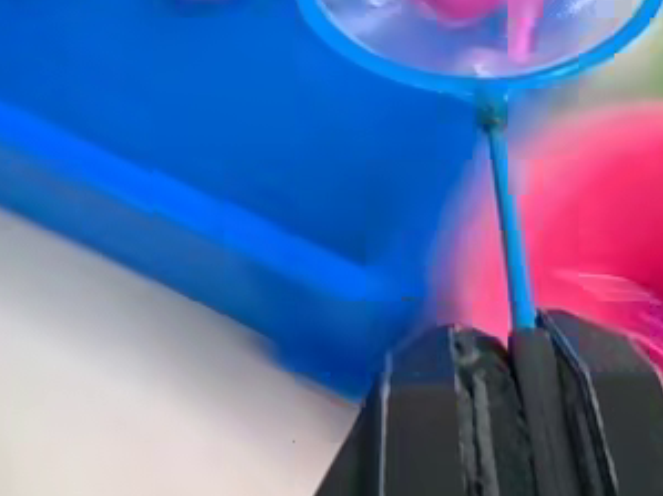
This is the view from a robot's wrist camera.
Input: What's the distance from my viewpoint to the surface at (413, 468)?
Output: 6.5 centimetres.
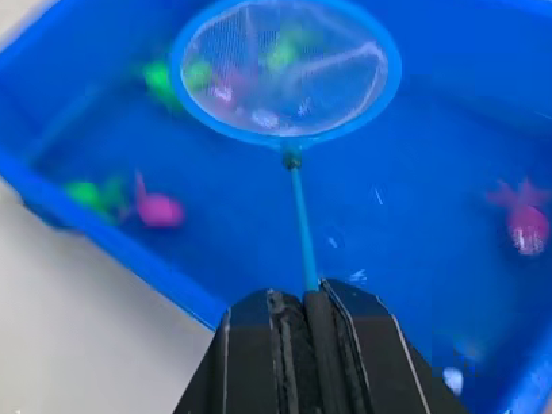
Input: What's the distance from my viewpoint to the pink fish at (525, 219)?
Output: 24.1 centimetres.
